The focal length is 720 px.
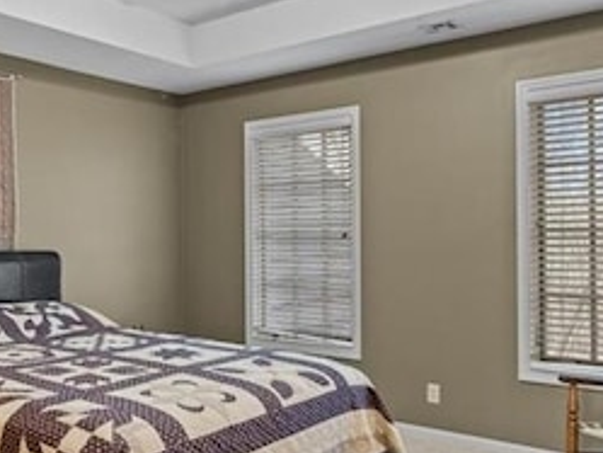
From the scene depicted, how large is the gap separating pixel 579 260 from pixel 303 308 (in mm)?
1769

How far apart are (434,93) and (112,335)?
2425 mm

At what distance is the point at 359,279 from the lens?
4.93m

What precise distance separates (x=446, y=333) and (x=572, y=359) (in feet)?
2.19

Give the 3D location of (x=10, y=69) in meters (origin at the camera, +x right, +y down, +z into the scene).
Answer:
(-1.83, -1.00, 4.30)

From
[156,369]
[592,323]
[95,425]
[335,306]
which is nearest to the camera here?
[95,425]

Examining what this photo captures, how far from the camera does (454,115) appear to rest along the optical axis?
4601 mm

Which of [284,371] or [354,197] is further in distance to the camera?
[354,197]

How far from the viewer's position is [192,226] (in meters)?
5.71

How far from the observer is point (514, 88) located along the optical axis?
174 inches

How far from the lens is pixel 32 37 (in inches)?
153

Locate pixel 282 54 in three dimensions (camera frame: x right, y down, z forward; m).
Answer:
(-0.15, -1.09, 4.68)

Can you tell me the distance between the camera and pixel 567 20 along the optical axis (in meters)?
4.29

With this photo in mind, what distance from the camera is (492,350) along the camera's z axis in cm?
447

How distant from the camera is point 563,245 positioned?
4.34 meters

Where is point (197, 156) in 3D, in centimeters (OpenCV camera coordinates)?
(-84, -56, 568)

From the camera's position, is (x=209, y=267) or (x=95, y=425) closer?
(x=95, y=425)

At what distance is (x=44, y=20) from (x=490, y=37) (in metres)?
2.54

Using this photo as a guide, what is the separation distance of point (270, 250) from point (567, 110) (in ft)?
6.94

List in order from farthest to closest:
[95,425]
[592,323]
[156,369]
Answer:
[592,323] > [156,369] > [95,425]

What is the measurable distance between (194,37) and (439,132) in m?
1.69

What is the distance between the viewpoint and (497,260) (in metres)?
4.46

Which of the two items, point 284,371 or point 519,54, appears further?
point 519,54
